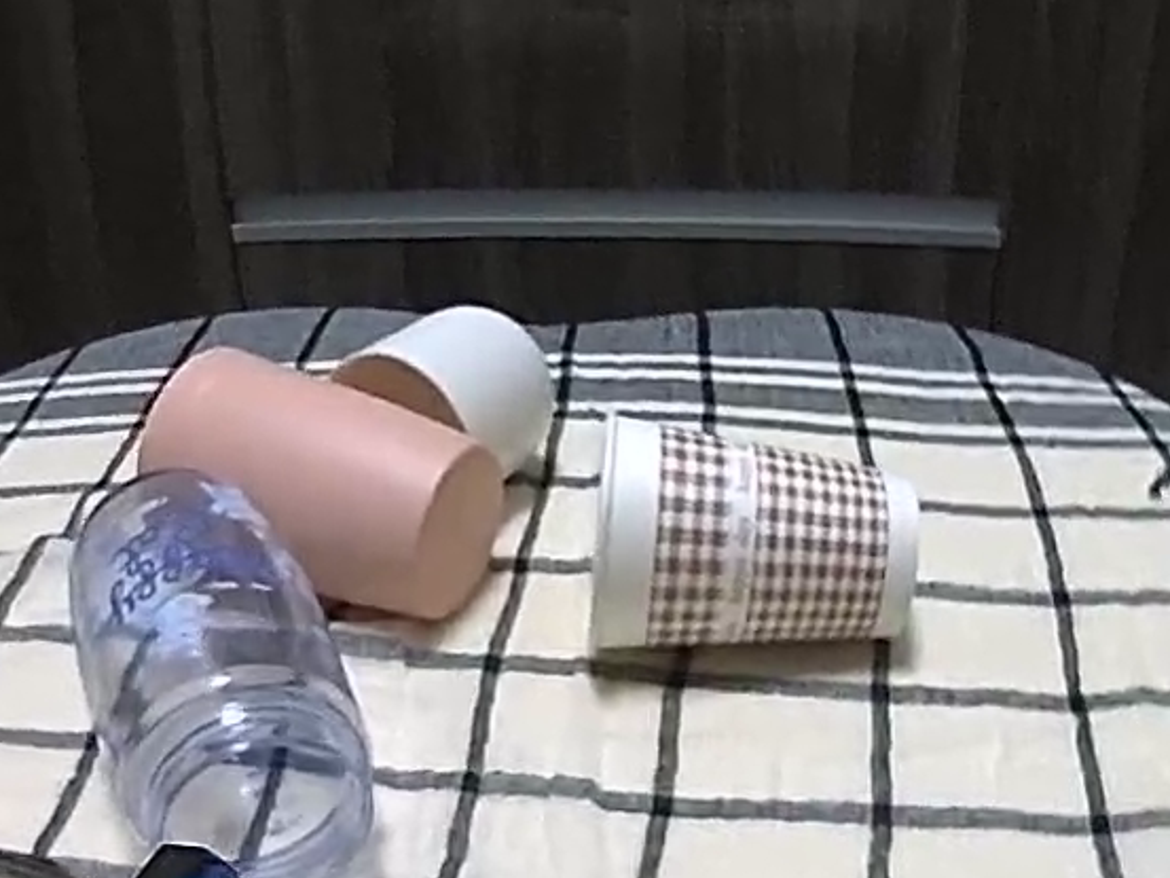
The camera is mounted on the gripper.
**Facing the camera, which way do I nudge the houndstooth paper cup located at x=718, y=542 so it gets nearer the white cup located at x=472, y=371, my left or right?
A) right
B) left**
A

**Suppose someone mistakenly exchanged the positions of the pink cup located at x=390, y=504 and the houndstooth paper cup located at x=718, y=542. Would the pink cup located at x=390, y=504 end up on the right or left of the houndstooth paper cup located at x=718, y=542 from this camera's view?
A) left
B) right**
B

**If one sentence says the pink cup located at x=390, y=504 is not left of centre and another says the pink cup located at x=390, y=504 is not right of centre, which sentence is wrong, the second or the first?
A) the first
B) the second**
A

